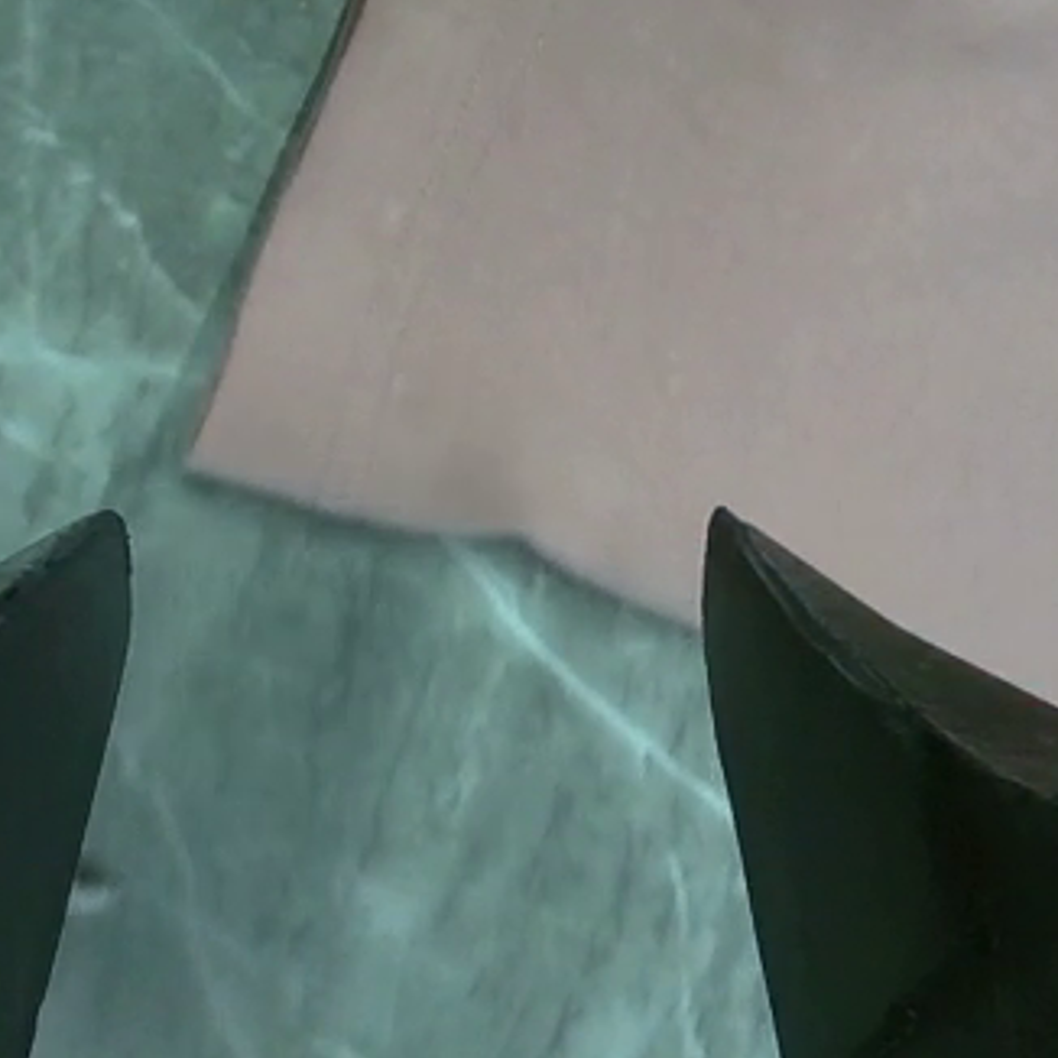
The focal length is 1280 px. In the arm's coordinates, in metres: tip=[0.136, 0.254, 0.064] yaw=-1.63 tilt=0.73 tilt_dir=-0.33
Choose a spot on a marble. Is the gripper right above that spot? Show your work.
Marble: pixel (417, 929)
Where the gripper would land: (351, 461)
Gap right in the picture ≈ 0.012 m
Gap up in the picture ≈ -0.087 m
Picture right, in the arm's axes = (cos(yaw), sin(yaw)) = (cos(-1.63), sin(-1.63)) = (-0.059, -0.998)
Picture up, in the arm's axes = (-sin(yaw), cos(yaw)) = (0.998, -0.059)
Move = gap right × picture right + gap up × picture up = 0.012 × (-0.059, -0.998) + (-0.087) × (0.998, -0.059) = (-0.088, -0.007) m
New position = tip + move = (0.136, 0.254) + (-0.088, -0.007) = (0.048, 0.247) m
Length of the move = √((-0.088)² + (-0.007)²) = 0.088 m
Lined up (within 0.02 m)? 0.088 ≥ 0.02, so no
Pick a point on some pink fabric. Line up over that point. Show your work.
Pink fabric: pixel (894, 118)
Where the gripper would land: (351, 461)
Gap right in the picture ≈ 0.093 m
Gap up in the picture ≈ 0.052 m
Picture right, in the arm's axes = (cos(yaw), sin(yaw)) = (cos(-1.63), sin(-1.63)) = (-0.059, -0.998)
Picture up, in the arm's axes = (-sin(yaw), cos(yaw)) = (0.998, -0.059)
Move = gap right × picture right + gap up × picture up = 0.093 × (-0.059, -0.998) + 0.052 × (0.998, -0.059) = (0.046, -0.096) m
New position = tip + move = (0.136, 0.254) + (0.046, -0.096) = (0.182, 0.158) m
Length of the move = √(0.046² + (-0.096)²) = 0.106 m
Lined up to begin with (within 0.02 m)? 0.106 ≥ 0.02, so no
